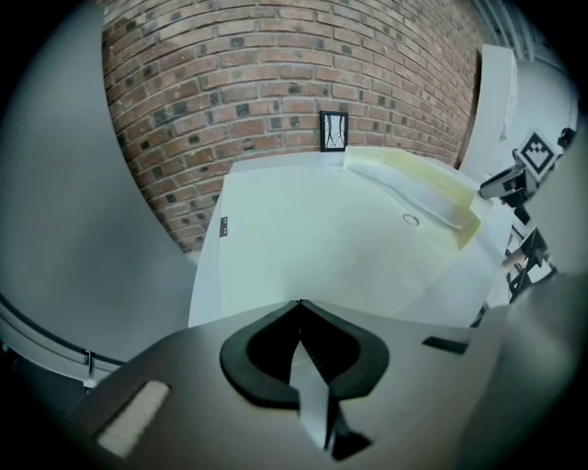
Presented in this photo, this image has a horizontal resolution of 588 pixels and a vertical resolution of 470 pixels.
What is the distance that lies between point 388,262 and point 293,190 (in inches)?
7.07

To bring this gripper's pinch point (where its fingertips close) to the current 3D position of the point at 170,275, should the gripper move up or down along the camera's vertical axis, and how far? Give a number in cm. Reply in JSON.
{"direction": "down", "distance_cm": 11.6}

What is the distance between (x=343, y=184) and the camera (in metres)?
0.253

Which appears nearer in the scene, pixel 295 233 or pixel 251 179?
pixel 295 233

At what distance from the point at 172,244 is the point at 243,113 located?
1.917 ft

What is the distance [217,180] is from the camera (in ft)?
1.546

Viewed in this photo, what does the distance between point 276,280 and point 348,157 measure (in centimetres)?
35.3

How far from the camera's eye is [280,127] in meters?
0.413

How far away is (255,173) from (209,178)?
0.997ft

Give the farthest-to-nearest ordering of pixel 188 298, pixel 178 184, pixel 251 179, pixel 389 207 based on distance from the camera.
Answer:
pixel 188 298 > pixel 178 184 > pixel 251 179 > pixel 389 207

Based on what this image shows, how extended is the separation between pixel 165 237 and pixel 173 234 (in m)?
0.118

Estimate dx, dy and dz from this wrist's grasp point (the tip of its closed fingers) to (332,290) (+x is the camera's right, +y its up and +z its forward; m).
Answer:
(0.027, -0.002, 0.017)

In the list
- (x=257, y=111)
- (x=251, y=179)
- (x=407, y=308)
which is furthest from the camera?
(x=257, y=111)

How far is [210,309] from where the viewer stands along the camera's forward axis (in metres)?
0.119

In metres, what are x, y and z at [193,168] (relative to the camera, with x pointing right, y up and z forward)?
(-0.370, 0.235, 0.411)

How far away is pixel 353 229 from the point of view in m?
0.169

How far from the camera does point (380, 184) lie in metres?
0.263

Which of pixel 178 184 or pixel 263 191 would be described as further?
pixel 178 184

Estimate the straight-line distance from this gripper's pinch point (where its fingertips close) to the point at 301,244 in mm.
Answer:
62

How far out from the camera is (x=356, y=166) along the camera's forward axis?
0.338 metres

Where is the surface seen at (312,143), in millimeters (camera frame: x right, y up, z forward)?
(66, 345, 480)

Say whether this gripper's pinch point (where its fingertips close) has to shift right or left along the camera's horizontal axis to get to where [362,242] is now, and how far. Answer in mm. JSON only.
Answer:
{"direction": "right", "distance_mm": 71}

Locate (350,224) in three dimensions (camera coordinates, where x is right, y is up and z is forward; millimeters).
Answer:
(72, 11, 176)

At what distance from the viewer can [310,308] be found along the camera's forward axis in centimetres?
8.7

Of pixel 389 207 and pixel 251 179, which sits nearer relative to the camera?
pixel 389 207

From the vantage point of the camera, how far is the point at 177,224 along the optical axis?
527 mm

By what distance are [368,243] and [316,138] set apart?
0.489 meters
